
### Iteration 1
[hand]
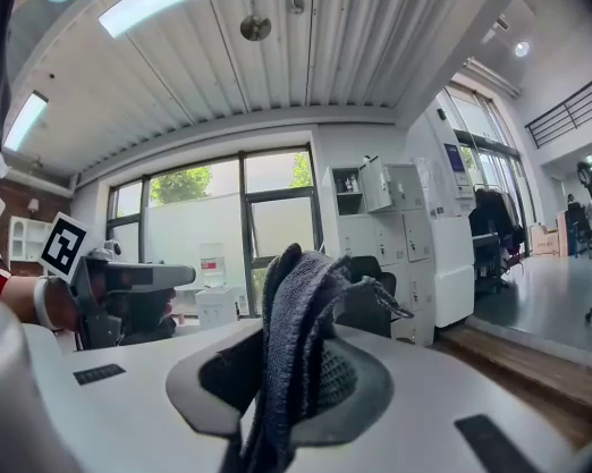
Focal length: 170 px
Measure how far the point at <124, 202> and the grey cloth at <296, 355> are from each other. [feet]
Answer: 12.2ft

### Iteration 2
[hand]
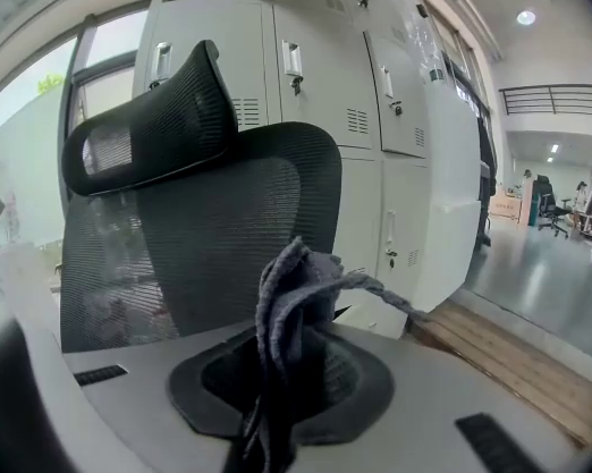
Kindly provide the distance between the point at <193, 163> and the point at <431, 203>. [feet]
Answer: 2.6ft
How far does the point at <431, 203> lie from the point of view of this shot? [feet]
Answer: 2.0ft
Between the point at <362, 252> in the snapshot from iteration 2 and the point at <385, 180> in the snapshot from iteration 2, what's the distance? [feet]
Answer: 0.8ft
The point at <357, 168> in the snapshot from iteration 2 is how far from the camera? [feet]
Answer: 1.4ft
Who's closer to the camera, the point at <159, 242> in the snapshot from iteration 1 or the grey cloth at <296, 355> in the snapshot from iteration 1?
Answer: the grey cloth at <296, 355> in the snapshot from iteration 1
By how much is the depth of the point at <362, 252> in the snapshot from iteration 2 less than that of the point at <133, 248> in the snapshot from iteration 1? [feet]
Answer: 5.2ft
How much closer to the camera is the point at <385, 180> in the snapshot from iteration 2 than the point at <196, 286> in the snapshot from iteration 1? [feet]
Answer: 5.1ft
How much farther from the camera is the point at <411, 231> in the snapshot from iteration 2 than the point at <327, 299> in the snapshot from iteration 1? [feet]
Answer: 1.6ft
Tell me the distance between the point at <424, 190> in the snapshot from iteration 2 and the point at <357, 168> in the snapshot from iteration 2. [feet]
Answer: 1.2ft
